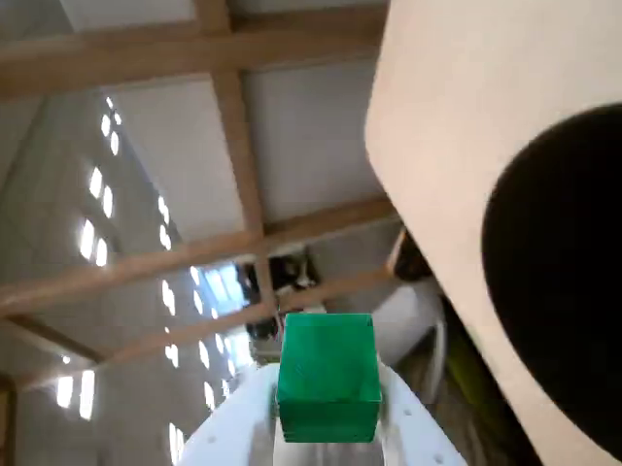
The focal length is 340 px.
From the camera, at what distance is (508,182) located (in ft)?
0.43

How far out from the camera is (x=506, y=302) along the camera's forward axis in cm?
15.0
